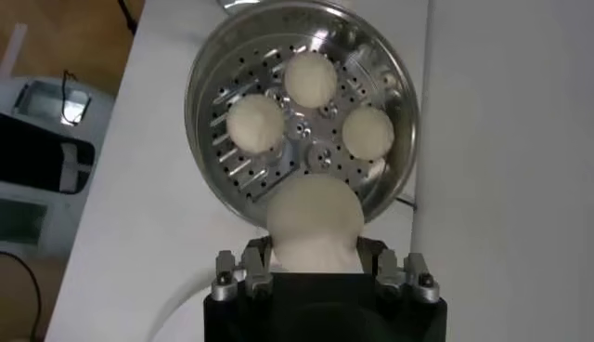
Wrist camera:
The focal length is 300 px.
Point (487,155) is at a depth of 19.6 inches.
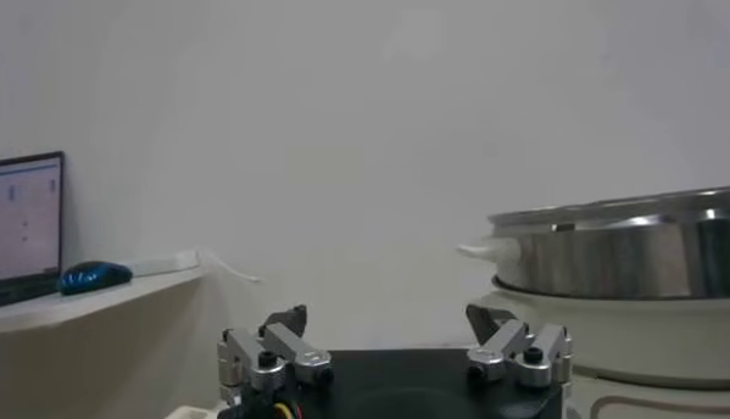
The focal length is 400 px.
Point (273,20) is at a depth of 30.8 inches.
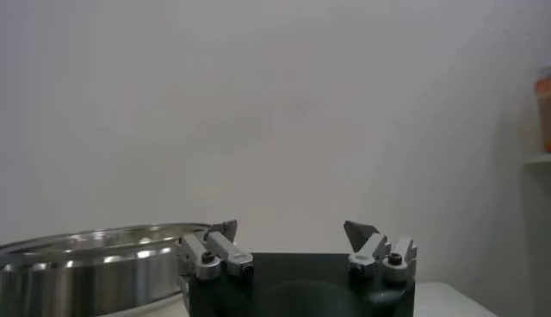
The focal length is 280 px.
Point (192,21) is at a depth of 29.4 inches.
